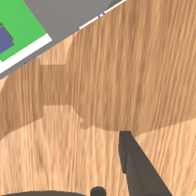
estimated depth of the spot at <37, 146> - 16.0 cm.
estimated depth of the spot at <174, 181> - 18.0 cm.
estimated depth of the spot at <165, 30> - 13.3 cm.
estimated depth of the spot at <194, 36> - 13.6 cm.
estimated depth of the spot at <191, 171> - 17.7 cm.
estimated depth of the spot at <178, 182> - 18.1 cm.
